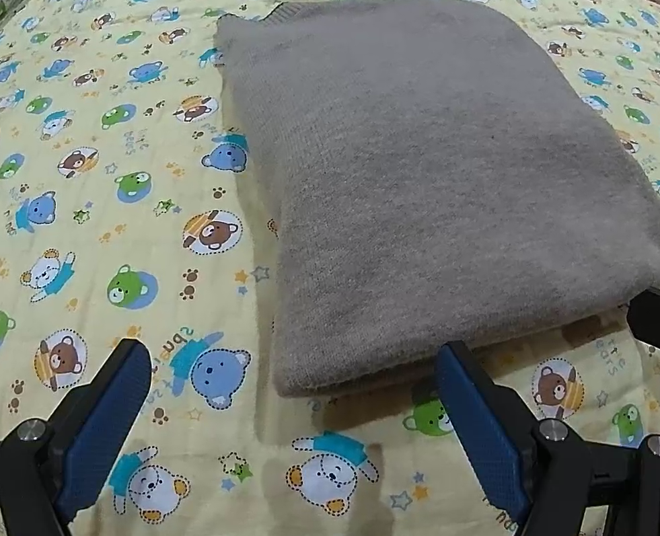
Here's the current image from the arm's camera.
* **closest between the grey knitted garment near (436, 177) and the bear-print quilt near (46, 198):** The grey knitted garment
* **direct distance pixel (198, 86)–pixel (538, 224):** 0.264 meters
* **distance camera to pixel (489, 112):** 0.197 meters
